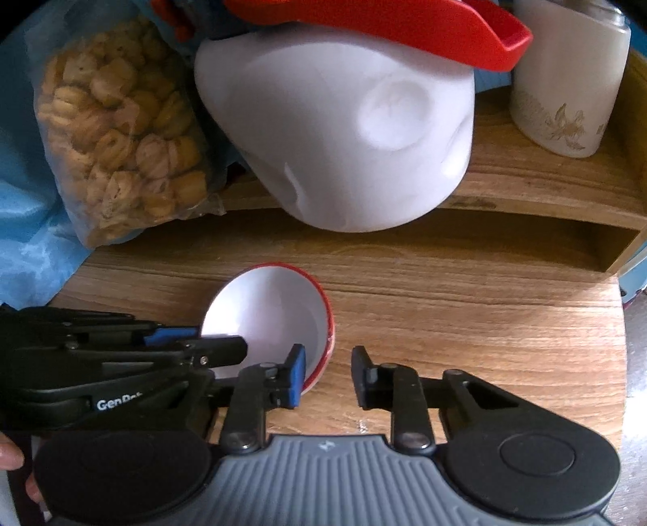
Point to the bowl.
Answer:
[266, 311]

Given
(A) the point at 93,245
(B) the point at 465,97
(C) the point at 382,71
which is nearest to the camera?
(C) the point at 382,71

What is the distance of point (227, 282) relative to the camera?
0.190 metres

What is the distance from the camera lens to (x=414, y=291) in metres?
0.190

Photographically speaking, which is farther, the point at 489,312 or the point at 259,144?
the point at 489,312

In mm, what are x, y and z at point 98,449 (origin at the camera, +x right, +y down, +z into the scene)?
(-48, 36, 41)

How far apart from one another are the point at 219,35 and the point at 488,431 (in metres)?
0.130

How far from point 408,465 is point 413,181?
0.303 ft

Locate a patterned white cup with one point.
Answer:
(566,89)

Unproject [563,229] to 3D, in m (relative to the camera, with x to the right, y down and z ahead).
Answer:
(0.178, -0.038, 0.172)

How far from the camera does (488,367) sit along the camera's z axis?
155 mm

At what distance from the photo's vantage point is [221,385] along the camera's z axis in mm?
82

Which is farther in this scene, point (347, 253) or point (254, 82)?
point (347, 253)

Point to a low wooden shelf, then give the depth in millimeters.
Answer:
(525,194), 122 millimeters

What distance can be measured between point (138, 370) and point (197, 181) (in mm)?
116

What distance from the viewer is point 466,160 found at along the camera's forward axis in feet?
0.384

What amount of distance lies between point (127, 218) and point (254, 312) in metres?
0.108

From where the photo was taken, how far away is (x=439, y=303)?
18.1cm

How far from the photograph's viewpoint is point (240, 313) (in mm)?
192

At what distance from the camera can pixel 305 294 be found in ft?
0.578

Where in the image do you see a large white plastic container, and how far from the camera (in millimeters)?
(344,134), 80 millimeters
